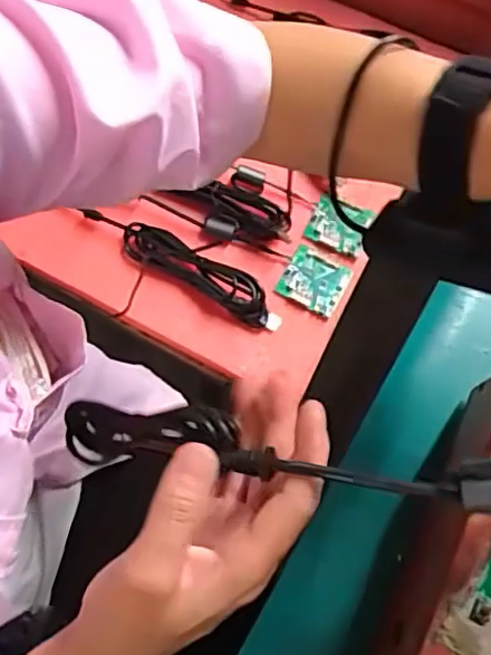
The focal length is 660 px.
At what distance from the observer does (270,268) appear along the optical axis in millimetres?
650

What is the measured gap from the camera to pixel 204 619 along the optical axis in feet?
0.80

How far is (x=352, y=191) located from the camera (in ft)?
2.19

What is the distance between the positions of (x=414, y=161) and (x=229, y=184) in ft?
1.32

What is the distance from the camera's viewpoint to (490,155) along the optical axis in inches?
9.74

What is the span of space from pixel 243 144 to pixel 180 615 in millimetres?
197

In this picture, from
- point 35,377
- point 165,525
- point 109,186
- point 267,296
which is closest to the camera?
point 165,525

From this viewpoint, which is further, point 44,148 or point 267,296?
point 267,296

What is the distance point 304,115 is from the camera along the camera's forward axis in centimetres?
30.1

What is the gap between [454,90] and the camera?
0.25 metres

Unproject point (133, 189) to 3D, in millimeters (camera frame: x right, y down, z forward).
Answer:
(-54, -66, 312)

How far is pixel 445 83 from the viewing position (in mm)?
254

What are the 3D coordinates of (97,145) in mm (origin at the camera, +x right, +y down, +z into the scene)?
(-57, -70, 251)

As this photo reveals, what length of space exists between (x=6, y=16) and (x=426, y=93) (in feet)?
0.52

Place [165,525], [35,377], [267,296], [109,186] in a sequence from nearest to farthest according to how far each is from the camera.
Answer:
[165,525], [109,186], [35,377], [267,296]

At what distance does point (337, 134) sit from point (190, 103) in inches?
2.68

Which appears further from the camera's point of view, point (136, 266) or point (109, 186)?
point (136, 266)

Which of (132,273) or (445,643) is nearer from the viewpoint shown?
(445,643)

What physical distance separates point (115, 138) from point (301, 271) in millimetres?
413

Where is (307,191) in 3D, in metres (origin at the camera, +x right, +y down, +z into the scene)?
(0.064, -0.141, 0.677)

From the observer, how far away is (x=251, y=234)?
65.4 centimetres

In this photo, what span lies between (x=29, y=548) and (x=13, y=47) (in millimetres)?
334

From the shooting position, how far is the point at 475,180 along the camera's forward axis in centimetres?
25.9
